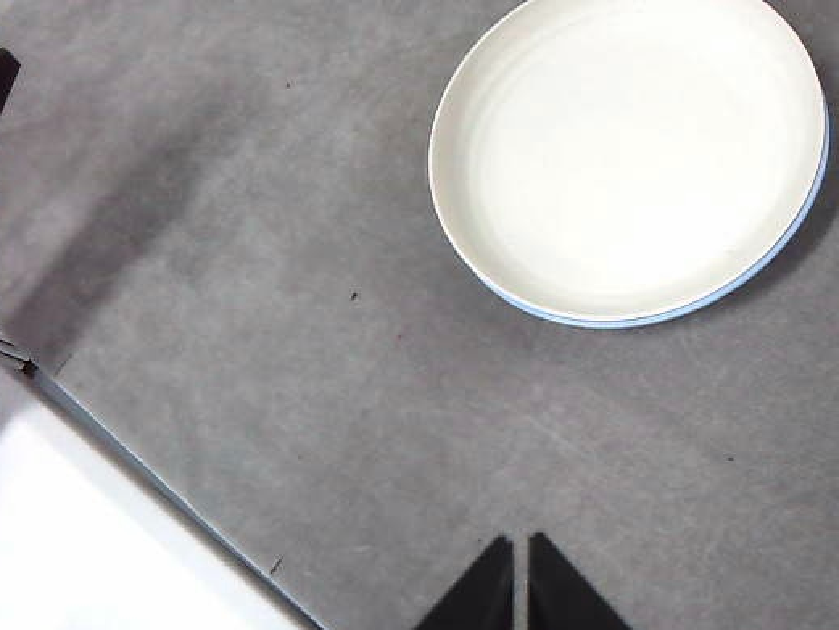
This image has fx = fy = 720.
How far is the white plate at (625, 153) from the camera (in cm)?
36.9
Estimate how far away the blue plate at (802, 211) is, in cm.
37.0
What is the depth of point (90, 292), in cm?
49.1
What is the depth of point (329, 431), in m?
0.404
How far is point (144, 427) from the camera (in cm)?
44.2
